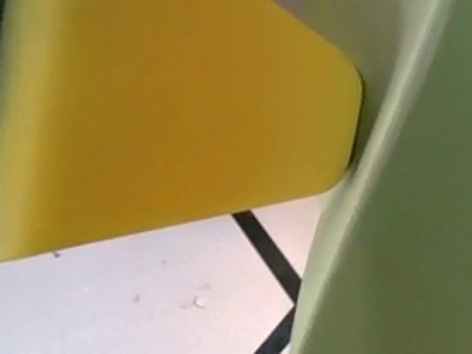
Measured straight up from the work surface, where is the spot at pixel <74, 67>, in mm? Its height is 60 mm.
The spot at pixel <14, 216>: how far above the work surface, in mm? It's 61 mm up.
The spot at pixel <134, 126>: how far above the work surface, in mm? Its height is 54 mm.
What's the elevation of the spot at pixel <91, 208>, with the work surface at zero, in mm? It's 56 mm up.
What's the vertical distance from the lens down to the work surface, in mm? It's 91 mm up.
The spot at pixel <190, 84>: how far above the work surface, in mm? It's 49 mm up.
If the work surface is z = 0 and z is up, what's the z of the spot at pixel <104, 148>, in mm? Its height is 56 mm.
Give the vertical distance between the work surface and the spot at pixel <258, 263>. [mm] It's 0 mm up.
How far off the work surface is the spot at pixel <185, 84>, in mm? Its height is 50 mm.
